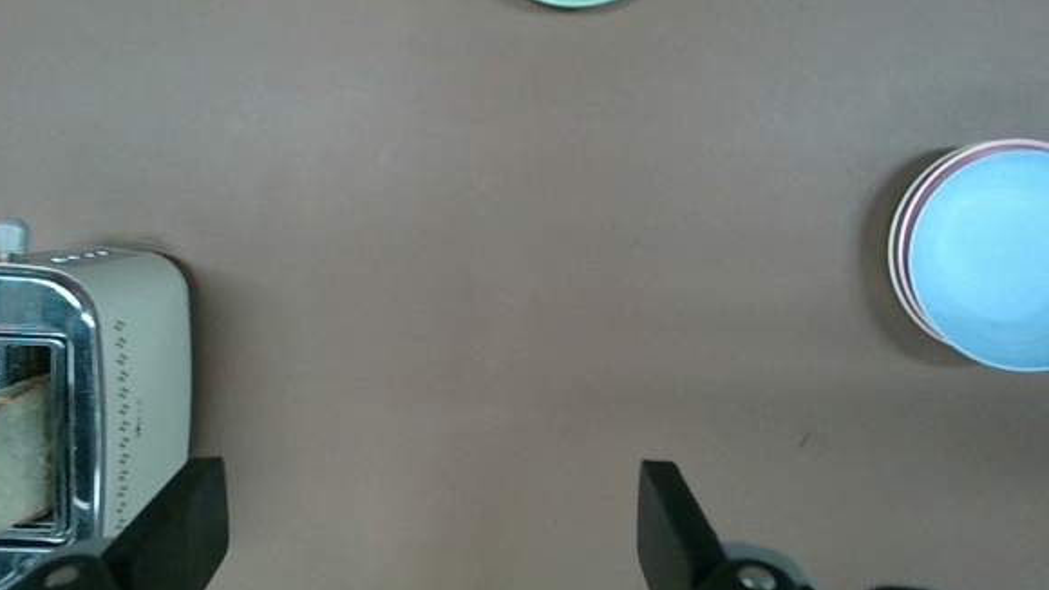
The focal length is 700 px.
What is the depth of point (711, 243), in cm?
66.6
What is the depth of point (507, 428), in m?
0.677
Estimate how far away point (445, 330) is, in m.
0.670
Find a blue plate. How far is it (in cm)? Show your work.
Pixel: (979, 248)
Edges: (979, 160), (979, 361)
Size in the image = 361 - 160 = 201 px
Real size ~ 18.6 cm
Depth = focal length * real size / size in the image = 700 * 18.6 / 201 = 64.8 cm
